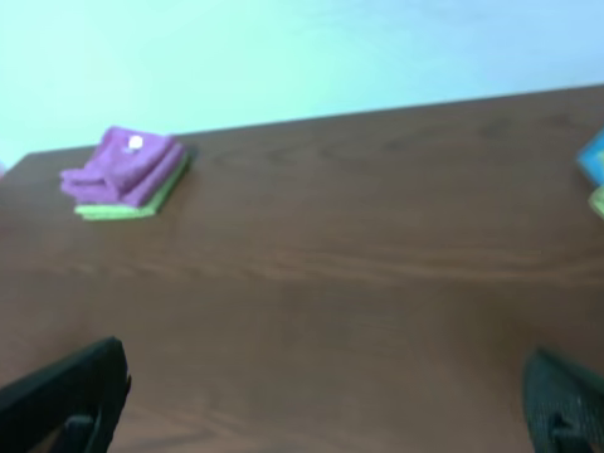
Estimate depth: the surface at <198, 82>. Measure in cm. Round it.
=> 79
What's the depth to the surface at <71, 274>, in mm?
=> 623
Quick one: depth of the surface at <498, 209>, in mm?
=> 458
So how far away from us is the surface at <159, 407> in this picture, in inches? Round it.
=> 17
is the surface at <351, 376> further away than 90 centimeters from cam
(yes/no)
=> No
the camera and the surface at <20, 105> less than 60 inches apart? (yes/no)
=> Yes
